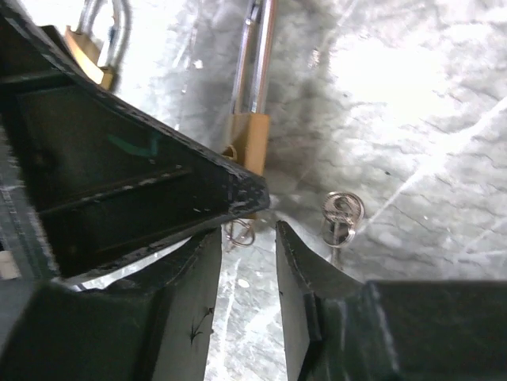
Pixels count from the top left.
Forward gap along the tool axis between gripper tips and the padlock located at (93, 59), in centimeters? 15.2 cm
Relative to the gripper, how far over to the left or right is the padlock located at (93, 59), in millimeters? left 127 mm
